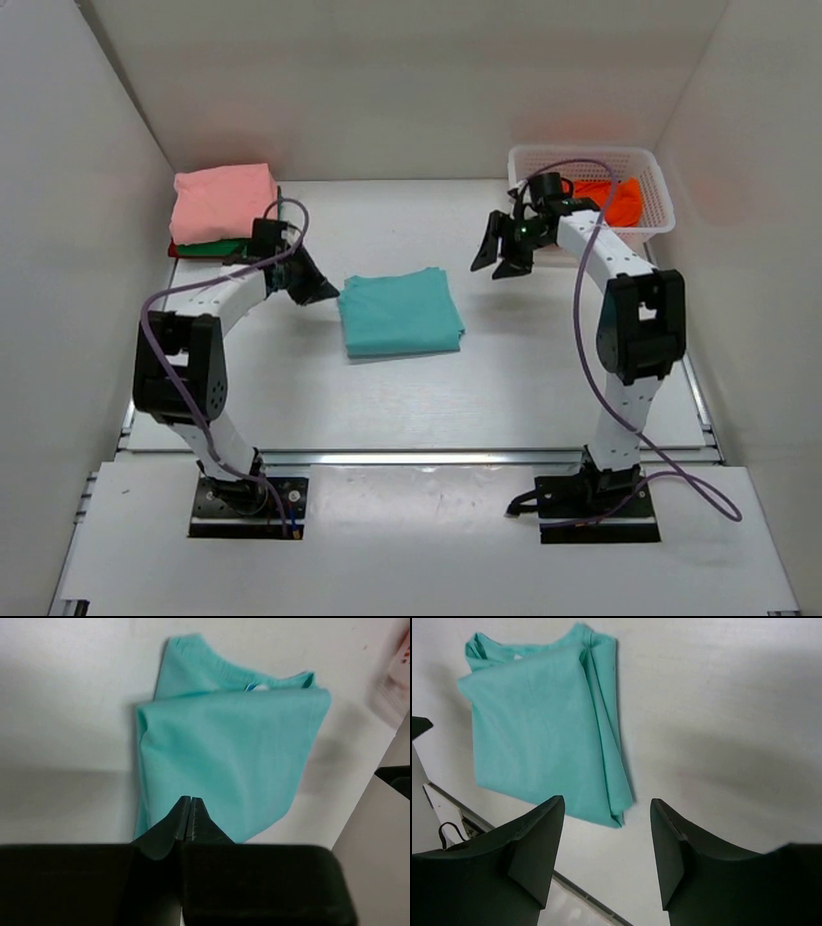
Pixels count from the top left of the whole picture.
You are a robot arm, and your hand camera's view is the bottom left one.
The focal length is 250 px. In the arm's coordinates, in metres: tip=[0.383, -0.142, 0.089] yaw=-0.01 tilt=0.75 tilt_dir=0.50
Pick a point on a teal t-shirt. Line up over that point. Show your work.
Teal t-shirt: pixel (231, 746)
Where the gripper would land: (141, 762)
Gap right in the picture: about 0.082 m
Gap up in the picture: about -0.005 m, after correcting for the viewing angle (in raw pixels, the point is above the landing spot)
Picture right, in the arm's axes = (cos(yaw), sin(yaw)) = (cos(-0.01), sin(-0.01)) = (1.000, -0.010)
Picture up, in the arm's axes = (-sin(yaw), cos(yaw)) = (0.010, 1.000)
Move = gap right * picture right + gap up * picture up = 0.082 * (1.000, -0.010) + (-0.005) * (0.010, 1.000) = (0.082, -0.006) m
New position = tip + move = (0.383, -0.142) + (0.082, -0.006) = (0.465, -0.148) m
Length of the move = sqrt(0.082^2 + (-0.006)^2) = 0.082 m
Lined up before moving (within 0.02 m)? 0.082 >= 0.02, so no
